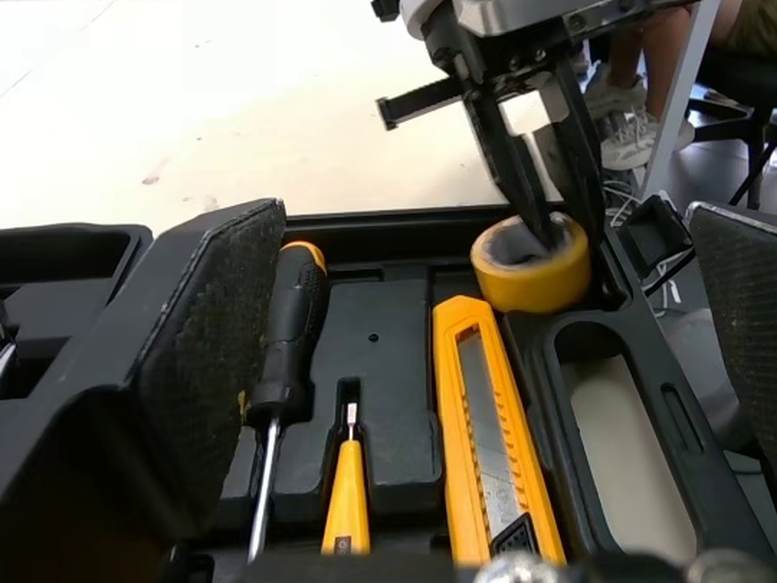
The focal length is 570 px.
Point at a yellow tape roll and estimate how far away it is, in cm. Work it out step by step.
Pixel: (524, 277)
Endpoints: (475, 271), (588, 259)
Span in the image = √((588 − 475)² + (271 − 259)²) = 114 px
Physical span ≈ 4.3 cm
Depth = focal length × physical span ÷ span in the image = 570 × 4.3 ÷ 114 = 21.5 cm
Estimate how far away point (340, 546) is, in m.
0.16
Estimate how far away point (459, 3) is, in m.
0.16
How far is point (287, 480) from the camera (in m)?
0.17
